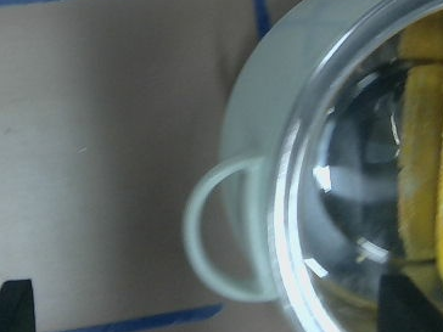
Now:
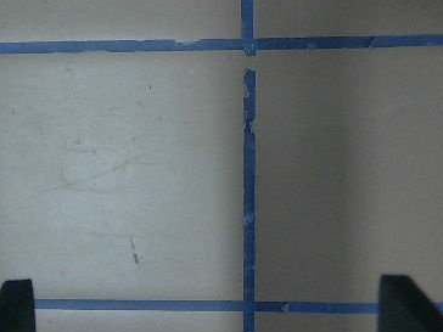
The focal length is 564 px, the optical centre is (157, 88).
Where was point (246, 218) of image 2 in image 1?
out of view
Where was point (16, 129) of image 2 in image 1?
out of view
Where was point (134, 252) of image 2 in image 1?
out of view
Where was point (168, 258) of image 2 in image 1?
out of view
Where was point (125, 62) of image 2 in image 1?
out of view
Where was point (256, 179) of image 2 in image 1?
out of view
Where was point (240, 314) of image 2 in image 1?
out of view
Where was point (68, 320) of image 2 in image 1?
out of view
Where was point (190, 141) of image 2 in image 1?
out of view
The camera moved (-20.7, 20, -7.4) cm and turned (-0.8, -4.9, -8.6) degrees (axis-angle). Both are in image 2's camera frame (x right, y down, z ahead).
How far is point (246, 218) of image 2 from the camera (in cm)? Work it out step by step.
Match in image 1: out of view, so can't triangulate
Estimated depth ≈ 50.2 cm
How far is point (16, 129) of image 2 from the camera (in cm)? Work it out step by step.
Match in image 1: out of view, so can't triangulate
Estimated depth ≈ 50.3 cm
